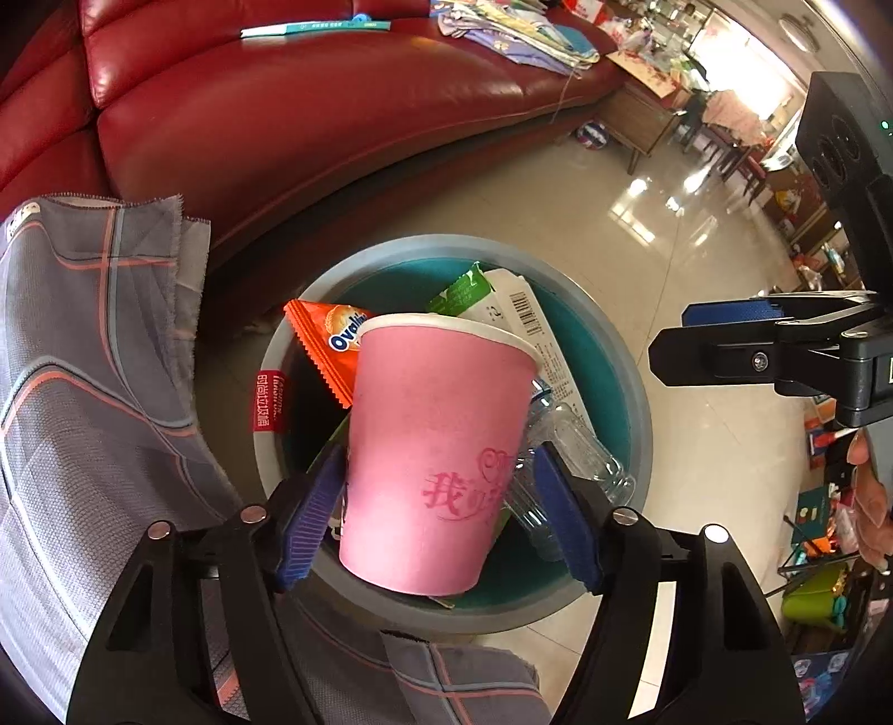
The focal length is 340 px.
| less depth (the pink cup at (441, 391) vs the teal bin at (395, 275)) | the pink cup |
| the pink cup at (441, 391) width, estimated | 5.5cm |
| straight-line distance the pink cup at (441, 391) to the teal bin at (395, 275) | 13.2cm |
